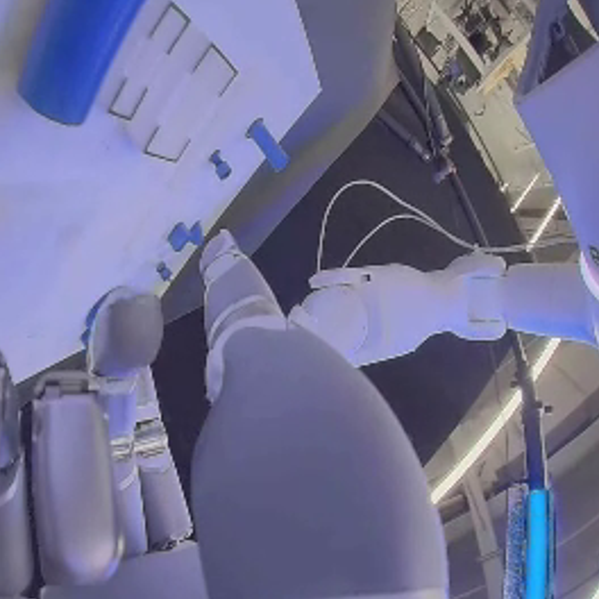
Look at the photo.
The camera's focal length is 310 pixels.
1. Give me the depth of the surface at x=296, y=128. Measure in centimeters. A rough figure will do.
40 centimeters.
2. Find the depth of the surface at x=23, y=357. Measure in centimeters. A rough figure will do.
21 centimeters.
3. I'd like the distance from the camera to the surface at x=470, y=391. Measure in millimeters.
1178 millimeters.
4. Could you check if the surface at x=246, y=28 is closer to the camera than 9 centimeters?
No.
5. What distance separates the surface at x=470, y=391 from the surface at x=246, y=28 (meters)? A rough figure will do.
1.31 meters.
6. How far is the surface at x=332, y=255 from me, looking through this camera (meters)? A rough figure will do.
0.83 meters.
